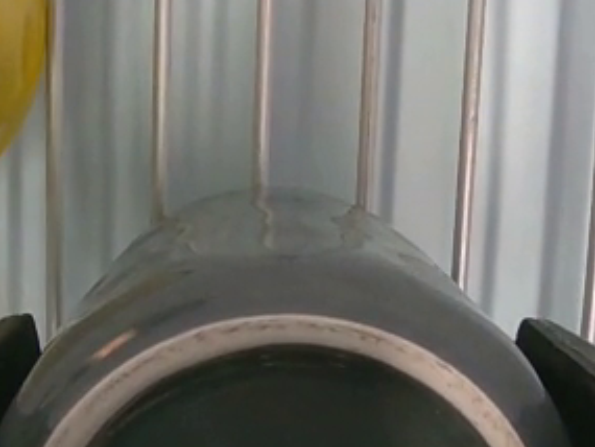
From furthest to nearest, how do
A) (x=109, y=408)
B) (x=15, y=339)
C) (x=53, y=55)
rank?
(x=53, y=55), (x=15, y=339), (x=109, y=408)

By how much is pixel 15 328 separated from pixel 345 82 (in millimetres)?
121

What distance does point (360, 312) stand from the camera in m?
0.10

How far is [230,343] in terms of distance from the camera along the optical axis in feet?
0.31

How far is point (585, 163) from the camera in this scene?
22.9cm

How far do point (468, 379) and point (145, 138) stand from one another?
0.15 meters

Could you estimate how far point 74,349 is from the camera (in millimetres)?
98

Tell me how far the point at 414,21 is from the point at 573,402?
5.22 inches

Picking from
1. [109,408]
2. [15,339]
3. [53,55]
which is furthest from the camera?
[53,55]

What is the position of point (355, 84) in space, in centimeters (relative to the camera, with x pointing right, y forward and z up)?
(1.6, 22.4, 3.8)

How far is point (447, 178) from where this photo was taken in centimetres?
22.7

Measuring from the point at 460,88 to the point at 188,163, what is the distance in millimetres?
77

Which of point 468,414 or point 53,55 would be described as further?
point 53,55

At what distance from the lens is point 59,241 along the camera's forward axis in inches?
8.81

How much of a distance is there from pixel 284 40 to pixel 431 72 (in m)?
0.04

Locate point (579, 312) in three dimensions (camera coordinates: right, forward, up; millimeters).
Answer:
(80, 233, -25)

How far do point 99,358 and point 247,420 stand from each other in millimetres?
19

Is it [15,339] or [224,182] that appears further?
[224,182]

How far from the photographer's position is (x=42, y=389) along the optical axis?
97 millimetres

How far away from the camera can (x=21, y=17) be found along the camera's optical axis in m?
0.16

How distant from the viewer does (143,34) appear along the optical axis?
0.719 ft

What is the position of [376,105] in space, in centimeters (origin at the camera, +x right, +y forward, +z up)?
(2.2, 22.4, 3.2)

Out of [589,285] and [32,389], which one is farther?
[589,285]
